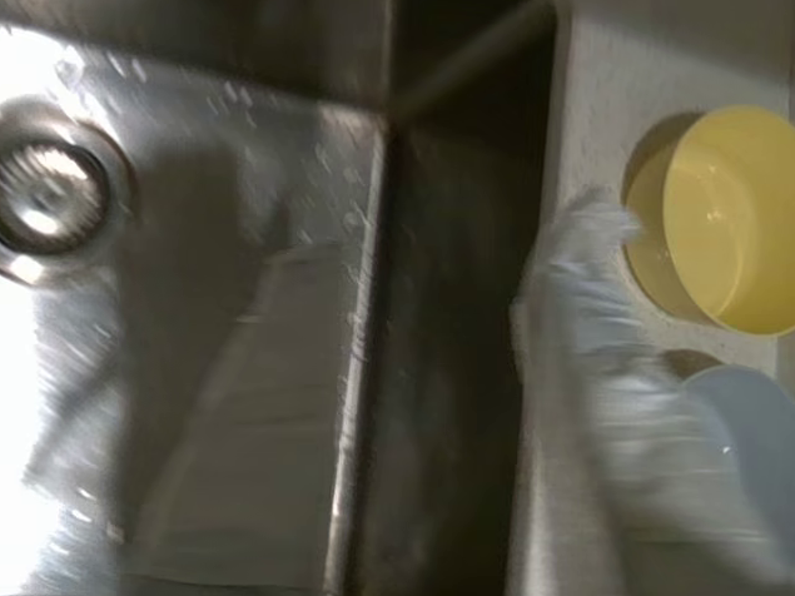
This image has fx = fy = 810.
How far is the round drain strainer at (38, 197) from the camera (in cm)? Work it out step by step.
Physical span: about 11.8 cm
Edge pixels: (0, 271), (79, 121)
Apparent span = sqrt((79 - 0)^2 + (271 - 121)^2) = 170 px
Depth = focal length * physical span / apparent span = 810 * 11.8 / 170 = 56.2 cm
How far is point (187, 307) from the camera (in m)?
0.581
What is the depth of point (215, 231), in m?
0.594
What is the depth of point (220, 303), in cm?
58.9
